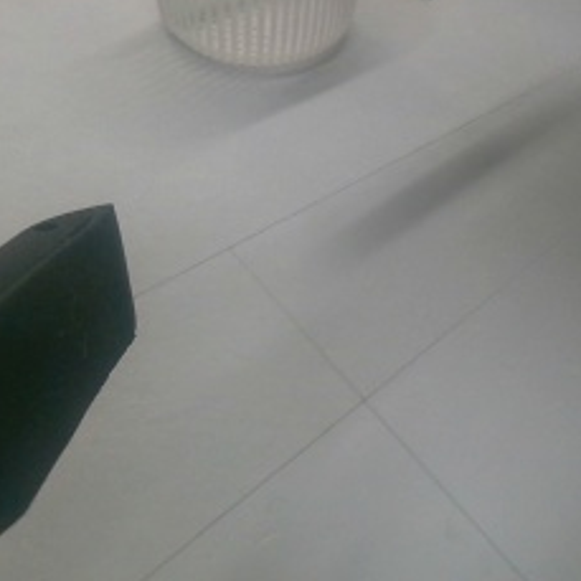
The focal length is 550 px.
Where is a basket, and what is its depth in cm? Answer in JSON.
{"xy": [254, 16], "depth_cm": 29.5}
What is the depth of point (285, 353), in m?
0.227
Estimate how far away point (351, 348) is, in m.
0.235
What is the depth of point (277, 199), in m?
0.275
